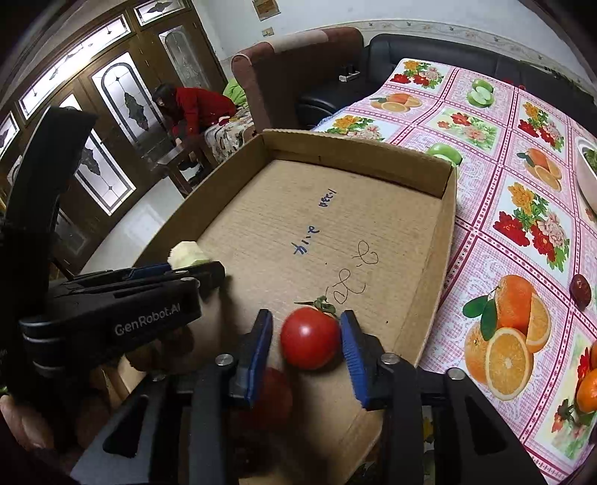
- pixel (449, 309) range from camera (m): 0.13
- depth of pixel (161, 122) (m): 2.06
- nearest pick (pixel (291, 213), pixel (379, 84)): pixel (291, 213)
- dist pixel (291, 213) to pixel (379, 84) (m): 1.43
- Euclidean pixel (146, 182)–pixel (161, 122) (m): 0.80
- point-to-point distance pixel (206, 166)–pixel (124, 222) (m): 1.40
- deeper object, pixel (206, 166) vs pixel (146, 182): pixel (146, 182)
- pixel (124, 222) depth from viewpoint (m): 2.11
